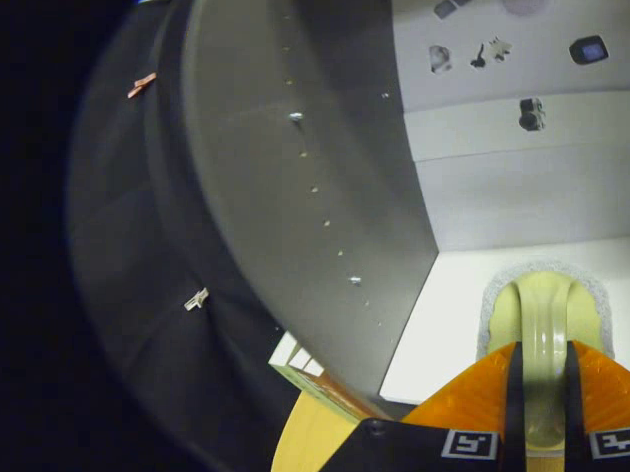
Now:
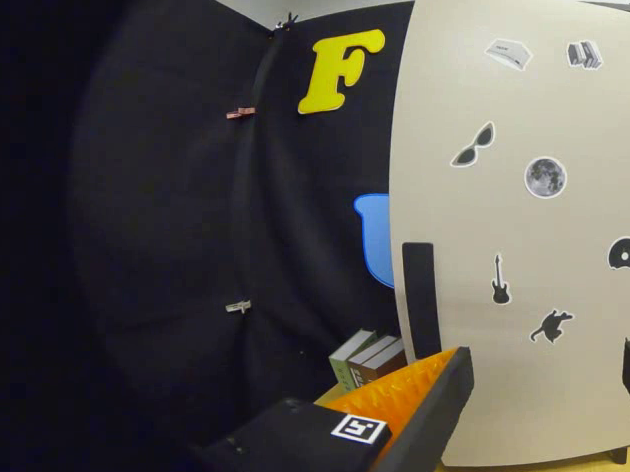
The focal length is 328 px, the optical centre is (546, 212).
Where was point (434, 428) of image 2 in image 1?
on the gripper
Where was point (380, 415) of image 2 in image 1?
on the gripper
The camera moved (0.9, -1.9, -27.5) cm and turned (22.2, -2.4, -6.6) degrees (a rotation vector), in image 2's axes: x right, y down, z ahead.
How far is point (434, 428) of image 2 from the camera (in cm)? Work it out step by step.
In image 1: it moves with the camera, so can't triangulate
Depth by eye: about 8.5 cm
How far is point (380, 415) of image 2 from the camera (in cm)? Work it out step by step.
In image 1: it moves with the camera, so can't triangulate
Depth by eye: about 7.9 cm
